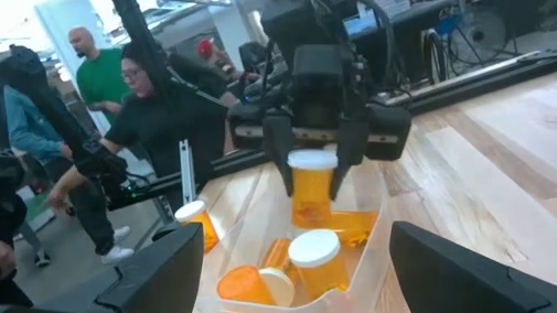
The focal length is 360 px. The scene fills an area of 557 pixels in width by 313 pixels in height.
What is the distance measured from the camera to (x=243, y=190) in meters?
0.685

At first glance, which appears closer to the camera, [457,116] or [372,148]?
[372,148]

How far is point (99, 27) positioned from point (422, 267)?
4.209 meters

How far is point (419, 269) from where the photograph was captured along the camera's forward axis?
0.293ft

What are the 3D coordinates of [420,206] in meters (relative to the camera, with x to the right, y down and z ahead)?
(0.168, 0.060, 0.427)

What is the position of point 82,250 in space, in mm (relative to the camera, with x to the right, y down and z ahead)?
(-1682, 807, 2954)

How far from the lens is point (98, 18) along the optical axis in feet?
12.020

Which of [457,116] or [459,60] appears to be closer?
[457,116]

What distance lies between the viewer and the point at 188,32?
4414 mm

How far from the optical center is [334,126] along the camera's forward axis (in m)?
0.341

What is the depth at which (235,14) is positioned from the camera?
4.473m

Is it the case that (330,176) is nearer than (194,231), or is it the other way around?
(194,231)

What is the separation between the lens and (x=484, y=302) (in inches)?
2.65

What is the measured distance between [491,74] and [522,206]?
17.89 inches

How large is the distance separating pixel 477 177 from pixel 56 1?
13.503 ft

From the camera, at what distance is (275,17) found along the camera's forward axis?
360 millimetres

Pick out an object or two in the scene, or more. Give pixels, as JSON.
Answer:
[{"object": "basket", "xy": [344, 266]}]

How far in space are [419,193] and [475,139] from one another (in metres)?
0.153
